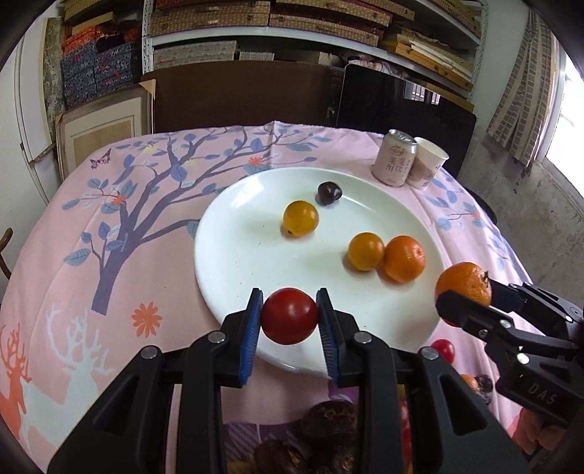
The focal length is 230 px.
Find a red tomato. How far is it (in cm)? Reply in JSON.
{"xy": [289, 315], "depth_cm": 10.4}
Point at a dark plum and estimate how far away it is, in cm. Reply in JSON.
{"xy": [329, 192], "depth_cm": 27.3}
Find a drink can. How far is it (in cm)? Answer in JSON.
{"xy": [395, 157], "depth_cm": 32.4}
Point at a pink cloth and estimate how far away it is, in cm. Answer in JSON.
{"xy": [110, 204], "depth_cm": 25.2}
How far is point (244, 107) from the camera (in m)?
0.884
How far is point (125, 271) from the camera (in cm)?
18.9
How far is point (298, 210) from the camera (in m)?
0.224
